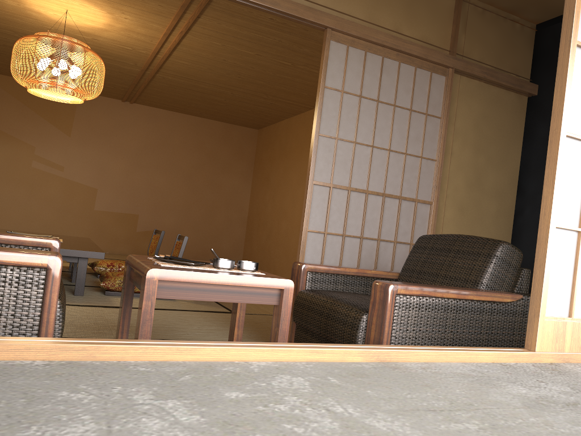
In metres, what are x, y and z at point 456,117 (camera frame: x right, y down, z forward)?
(1.18, -0.79, 3.57)

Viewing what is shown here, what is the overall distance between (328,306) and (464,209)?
184 centimetres

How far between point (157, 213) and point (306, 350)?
7.68 metres

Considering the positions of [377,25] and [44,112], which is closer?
[377,25]

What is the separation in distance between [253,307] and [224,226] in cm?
480

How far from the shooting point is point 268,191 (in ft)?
27.7

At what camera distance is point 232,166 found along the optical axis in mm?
9021

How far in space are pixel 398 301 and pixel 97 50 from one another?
5240 millimetres

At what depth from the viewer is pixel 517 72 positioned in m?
3.80

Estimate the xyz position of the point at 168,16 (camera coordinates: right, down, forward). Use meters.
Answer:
(-1.11, -1.92, 4.58)

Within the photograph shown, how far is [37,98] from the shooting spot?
25.2 feet

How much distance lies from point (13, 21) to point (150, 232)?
396 centimetres

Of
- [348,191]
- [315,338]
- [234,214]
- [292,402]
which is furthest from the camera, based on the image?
[234,214]

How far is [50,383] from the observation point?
826 mm

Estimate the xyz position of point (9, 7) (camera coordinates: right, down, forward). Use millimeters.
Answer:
(-2692, -2114, 4828)

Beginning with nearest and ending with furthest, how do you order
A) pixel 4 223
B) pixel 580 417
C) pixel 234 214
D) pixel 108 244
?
pixel 580 417 < pixel 4 223 < pixel 108 244 < pixel 234 214

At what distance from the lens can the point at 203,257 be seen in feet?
29.1

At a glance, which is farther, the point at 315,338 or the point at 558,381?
the point at 315,338

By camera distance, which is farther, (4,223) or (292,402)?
(4,223)

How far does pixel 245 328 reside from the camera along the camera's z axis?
3404mm

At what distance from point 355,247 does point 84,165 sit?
5760 mm

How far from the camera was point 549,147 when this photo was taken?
5.12 ft

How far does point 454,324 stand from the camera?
204 cm
